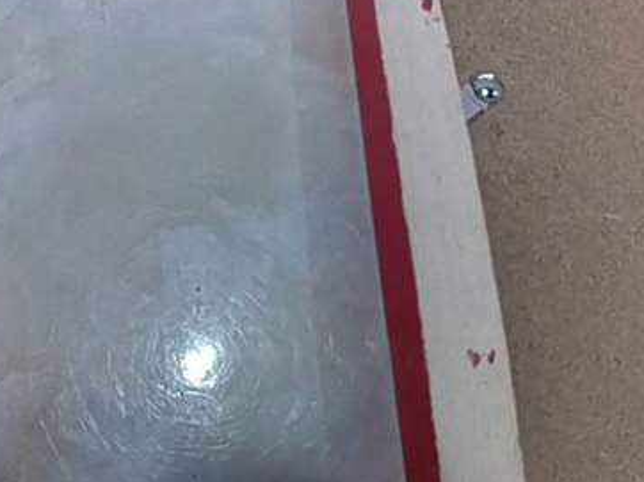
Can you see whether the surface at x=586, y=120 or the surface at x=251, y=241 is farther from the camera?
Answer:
The surface at x=586, y=120.
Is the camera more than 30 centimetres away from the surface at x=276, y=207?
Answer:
No.
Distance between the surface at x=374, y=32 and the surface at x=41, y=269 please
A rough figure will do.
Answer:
9 centimetres.
